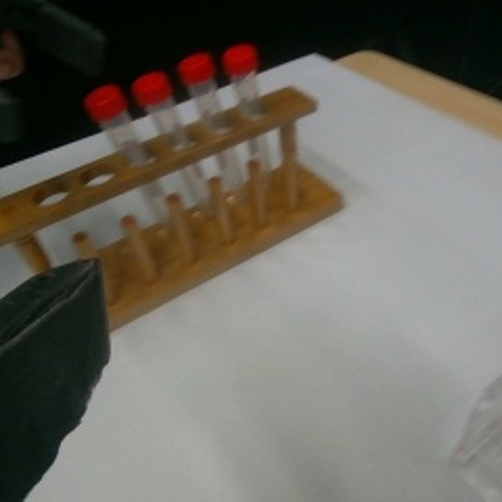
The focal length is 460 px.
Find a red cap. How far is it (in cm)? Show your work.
Pixel: (105, 101)
Opposite edges: (89, 110), (123, 93)
Size in the image = sqrt((123 - 89)^2 + (110 - 93)^2) = 38 px
Physical size ≈ 2.2 cm
Depth = focal length * physical size / size in the image = 460 * 2.2 / 38 = 26.6 cm
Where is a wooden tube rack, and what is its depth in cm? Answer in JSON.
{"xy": [166, 256], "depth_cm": 33.3}
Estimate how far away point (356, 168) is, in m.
0.420
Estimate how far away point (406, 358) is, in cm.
27.7
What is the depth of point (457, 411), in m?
0.251
